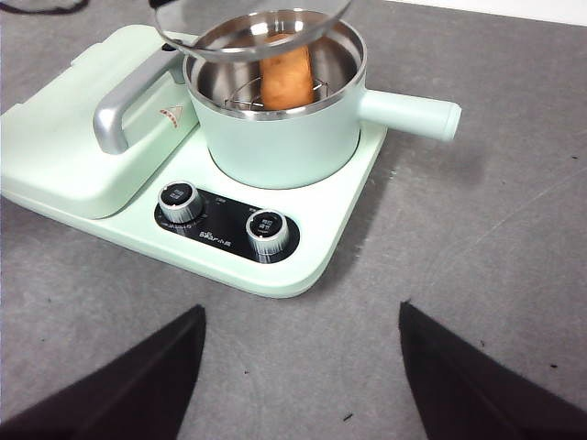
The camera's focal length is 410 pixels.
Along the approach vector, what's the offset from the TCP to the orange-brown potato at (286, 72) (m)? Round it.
0.26
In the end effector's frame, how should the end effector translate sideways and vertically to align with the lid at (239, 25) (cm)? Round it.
6 left / 10 up
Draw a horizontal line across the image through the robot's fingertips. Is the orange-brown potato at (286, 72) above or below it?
above
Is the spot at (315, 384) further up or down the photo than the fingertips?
down
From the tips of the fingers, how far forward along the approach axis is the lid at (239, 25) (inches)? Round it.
13
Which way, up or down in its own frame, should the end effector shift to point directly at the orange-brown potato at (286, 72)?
up
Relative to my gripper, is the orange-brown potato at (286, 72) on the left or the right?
left
